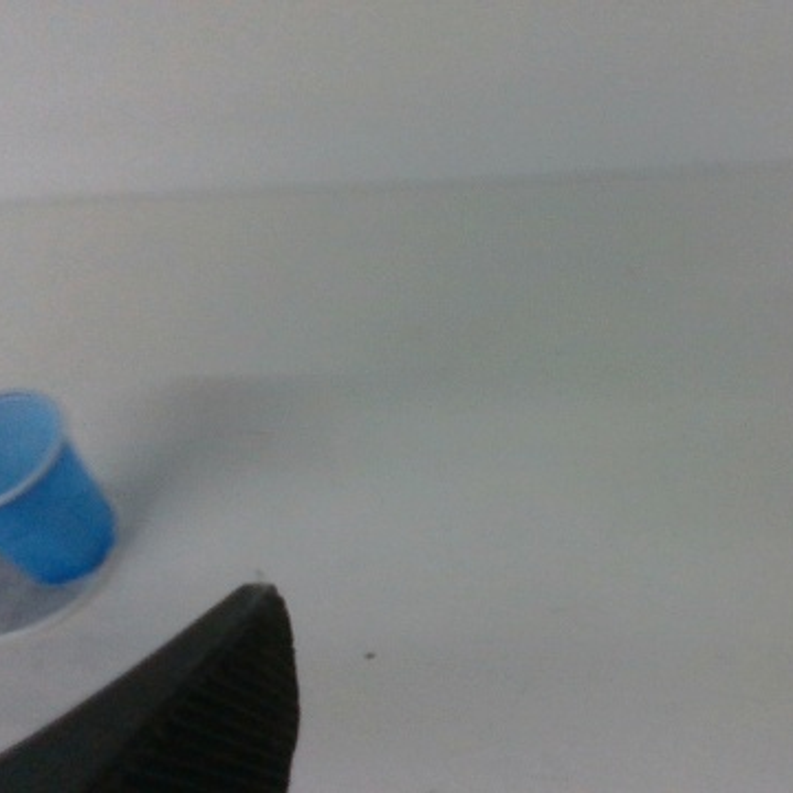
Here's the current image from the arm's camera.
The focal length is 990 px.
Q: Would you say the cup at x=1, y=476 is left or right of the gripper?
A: That's left.
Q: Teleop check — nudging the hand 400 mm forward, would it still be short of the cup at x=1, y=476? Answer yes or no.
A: No
